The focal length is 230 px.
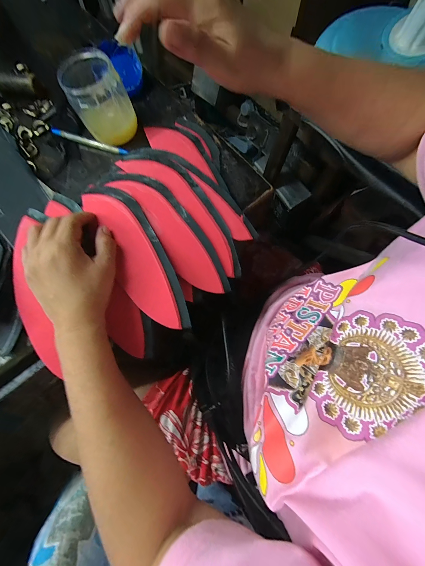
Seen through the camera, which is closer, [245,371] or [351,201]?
[245,371]

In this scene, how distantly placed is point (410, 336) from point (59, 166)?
48.6 cm

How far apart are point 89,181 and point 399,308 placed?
407 millimetres

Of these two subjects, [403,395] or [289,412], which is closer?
[403,395]

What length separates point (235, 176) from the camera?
33.7 centimetres

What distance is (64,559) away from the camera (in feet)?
0.913

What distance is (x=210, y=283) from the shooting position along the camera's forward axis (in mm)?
290

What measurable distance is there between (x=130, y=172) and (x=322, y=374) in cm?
33.3

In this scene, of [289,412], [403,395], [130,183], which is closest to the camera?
[403,395]

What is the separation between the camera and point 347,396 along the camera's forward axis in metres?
0.192

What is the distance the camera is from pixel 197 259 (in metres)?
0.290

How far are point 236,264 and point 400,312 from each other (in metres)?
0.176

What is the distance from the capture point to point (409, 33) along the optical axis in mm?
431

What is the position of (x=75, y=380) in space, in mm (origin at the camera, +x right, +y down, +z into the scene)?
(-126, 90, 213)

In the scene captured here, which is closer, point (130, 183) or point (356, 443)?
point (356, 443)

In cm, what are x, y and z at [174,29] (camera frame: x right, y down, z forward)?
(-2.8, -18.5, 16.8)

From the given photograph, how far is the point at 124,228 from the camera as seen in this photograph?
0.278m

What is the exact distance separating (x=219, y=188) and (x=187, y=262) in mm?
116

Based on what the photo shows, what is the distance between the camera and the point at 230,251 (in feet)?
0.991

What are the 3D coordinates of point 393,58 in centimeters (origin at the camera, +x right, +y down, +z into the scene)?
(35.8, -44.4, 45.8)

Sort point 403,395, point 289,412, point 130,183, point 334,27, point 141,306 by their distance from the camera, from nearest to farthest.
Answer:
point 403,395, point 289,412, point 141,306, point 130,183, point 334,27

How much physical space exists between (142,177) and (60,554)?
0.479 meters

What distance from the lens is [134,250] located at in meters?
0.271
